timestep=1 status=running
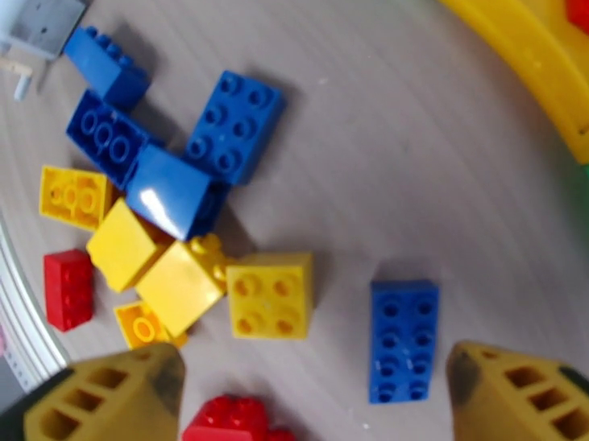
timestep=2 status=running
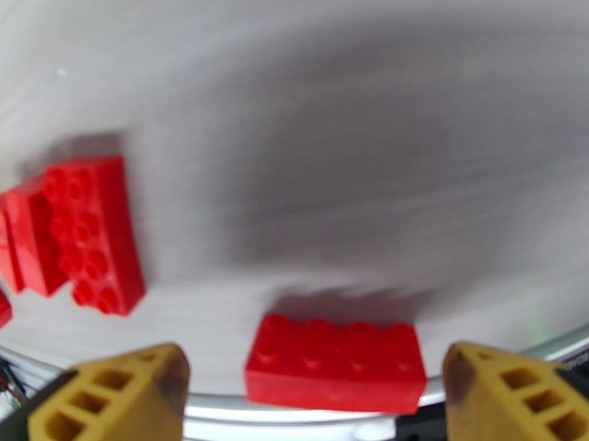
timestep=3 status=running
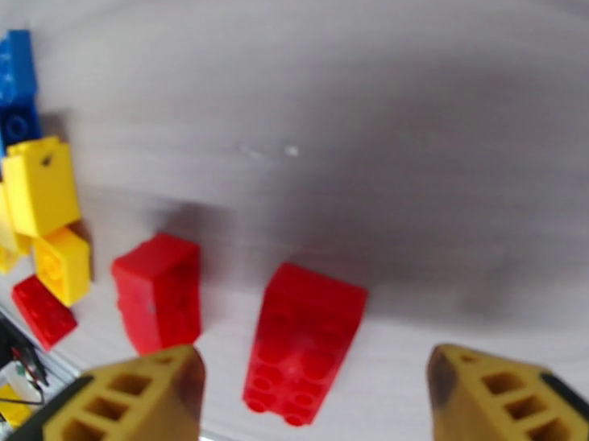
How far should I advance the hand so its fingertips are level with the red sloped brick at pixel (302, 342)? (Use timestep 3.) 1.0 centimeters
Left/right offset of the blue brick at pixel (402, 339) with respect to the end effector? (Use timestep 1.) 3.7 centimeters to the right
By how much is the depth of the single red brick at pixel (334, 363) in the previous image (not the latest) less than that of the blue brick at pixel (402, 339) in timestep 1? 4.6 centimeters
